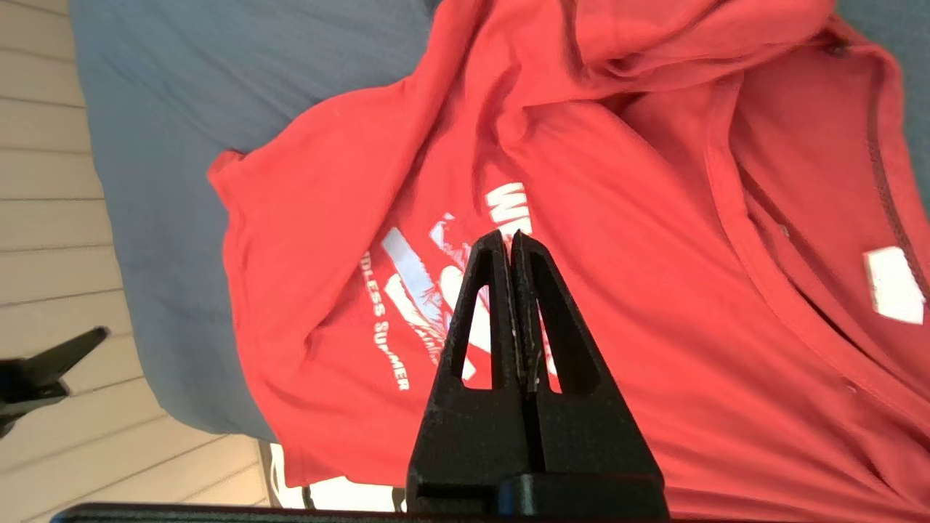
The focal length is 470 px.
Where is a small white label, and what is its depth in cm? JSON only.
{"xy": [899, 300], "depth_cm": 20.5}
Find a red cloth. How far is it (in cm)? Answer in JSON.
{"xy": [666, 131], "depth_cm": 24.2}
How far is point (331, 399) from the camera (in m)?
0.440
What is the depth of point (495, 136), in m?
0.287
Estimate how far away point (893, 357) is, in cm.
21.0
